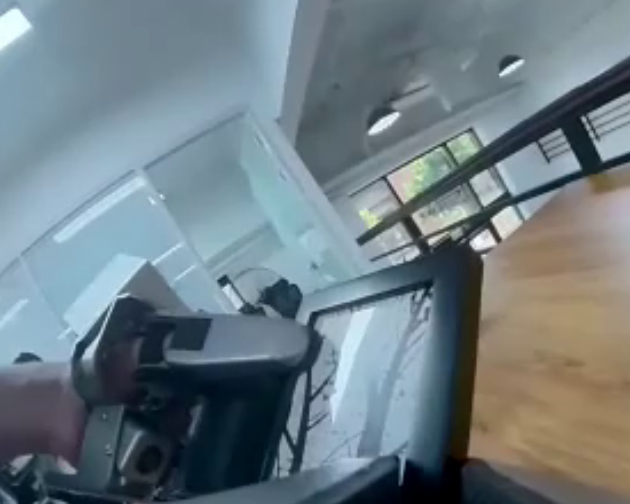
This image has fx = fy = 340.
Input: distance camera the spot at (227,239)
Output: around 420.8 centimeters
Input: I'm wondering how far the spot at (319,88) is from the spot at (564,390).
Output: around 493.4 centimeters
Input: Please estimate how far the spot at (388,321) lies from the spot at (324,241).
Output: around 273.3 centimeters
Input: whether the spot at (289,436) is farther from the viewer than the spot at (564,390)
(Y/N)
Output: N
